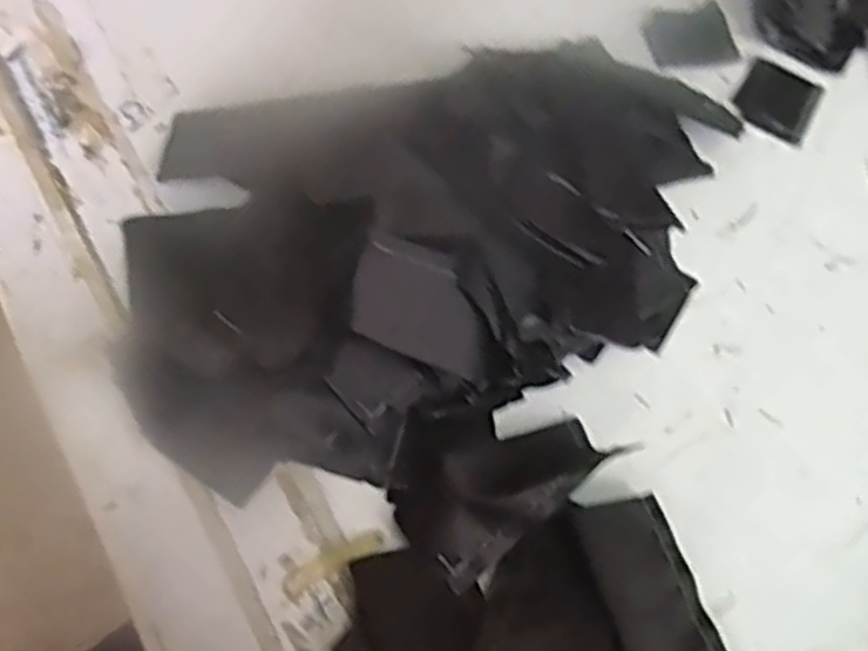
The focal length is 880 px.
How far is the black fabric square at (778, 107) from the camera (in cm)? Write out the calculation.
Opposite edges: (739, 85), (811, 121)
Actual span ~ 5.0 cm
Span in pixels = sqrt((811 - 739)**2 + (121 - 85)**2) = 80 px
Distance = focal length * actual span / span in pixels = 880 * 5.0 / 80 = 55.0 cm
